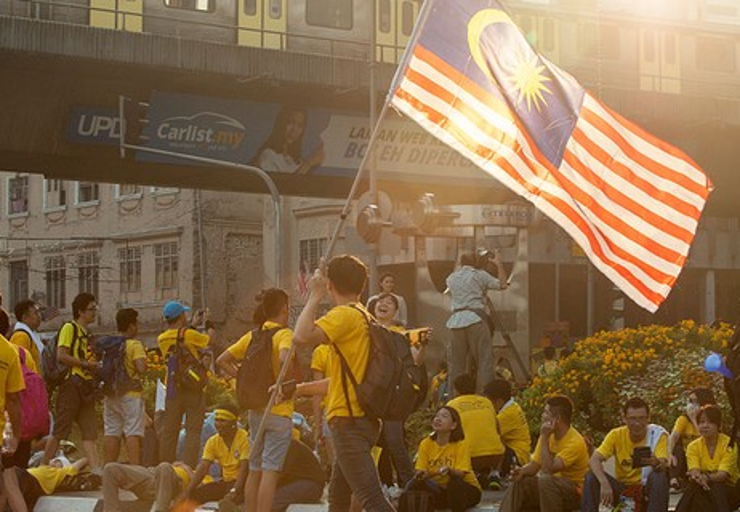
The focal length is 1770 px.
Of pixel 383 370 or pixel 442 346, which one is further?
pixel 442 346

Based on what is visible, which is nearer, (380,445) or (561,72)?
(561,72)

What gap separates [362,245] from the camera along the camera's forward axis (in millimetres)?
52538

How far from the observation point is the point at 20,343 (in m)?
15.5

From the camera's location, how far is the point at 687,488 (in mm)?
12901

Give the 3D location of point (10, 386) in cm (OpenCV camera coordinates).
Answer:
(-214, 78, 1057)

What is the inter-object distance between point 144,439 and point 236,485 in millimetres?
4950

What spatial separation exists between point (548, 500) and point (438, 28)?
4746mm

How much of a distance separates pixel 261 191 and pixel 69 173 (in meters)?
5.92

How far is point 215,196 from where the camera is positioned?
65314mm

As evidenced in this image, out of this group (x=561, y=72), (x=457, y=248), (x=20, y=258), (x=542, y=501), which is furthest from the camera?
(x=20, y=258)

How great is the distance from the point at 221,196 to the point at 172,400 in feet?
159

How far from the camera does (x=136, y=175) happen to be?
138 feet

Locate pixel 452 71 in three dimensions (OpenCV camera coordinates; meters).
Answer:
(0.46, -1.04, 10.00)

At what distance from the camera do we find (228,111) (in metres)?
41.7

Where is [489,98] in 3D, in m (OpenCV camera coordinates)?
(0.69, -0.91, 10.20)

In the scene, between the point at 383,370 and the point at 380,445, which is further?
the point at 380,445

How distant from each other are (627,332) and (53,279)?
5528cm

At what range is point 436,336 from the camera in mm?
40478

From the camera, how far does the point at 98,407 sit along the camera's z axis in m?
24.3

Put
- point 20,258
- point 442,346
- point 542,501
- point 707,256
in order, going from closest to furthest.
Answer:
point 542,501, point 442,346, point 707,256, point 20,258

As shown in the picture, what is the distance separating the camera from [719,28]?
54.8m

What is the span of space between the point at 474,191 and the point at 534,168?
39269mm
